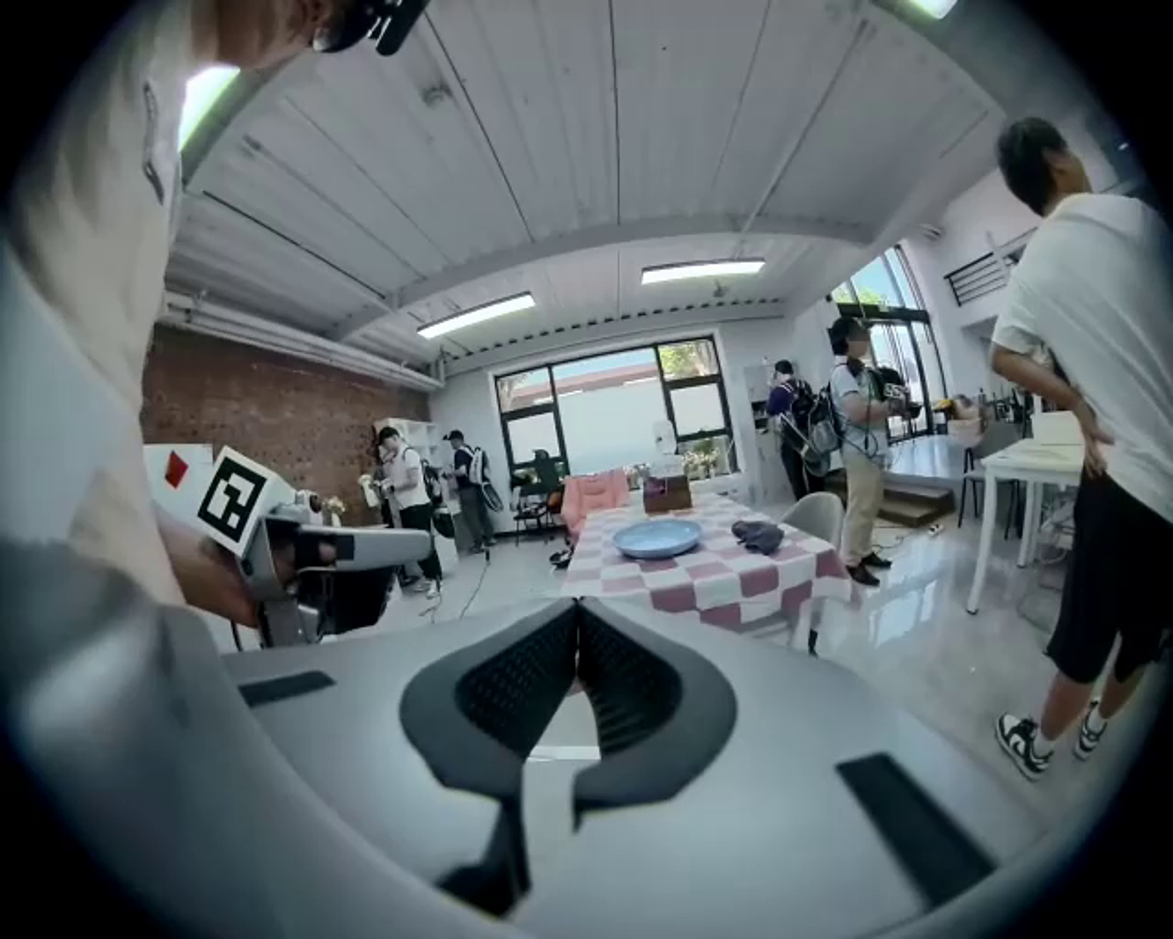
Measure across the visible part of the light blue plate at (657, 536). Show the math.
Real size ~ 23.9 cm
Edges: (614, 539), (699, 539)
Apparent size = 699 - 614 = 85 px
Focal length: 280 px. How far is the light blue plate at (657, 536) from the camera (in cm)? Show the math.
Distance = focal length * real size / apparent size = 280 * 23.9 / 85 = 78.7 cm
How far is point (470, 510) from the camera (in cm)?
369.1
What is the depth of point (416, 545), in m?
0.20
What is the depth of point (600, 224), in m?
1.88
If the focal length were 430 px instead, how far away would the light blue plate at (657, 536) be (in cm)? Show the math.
Distance = focal length * real size / apparent size = 430 * 23.9 / 85 = 120.9 cm
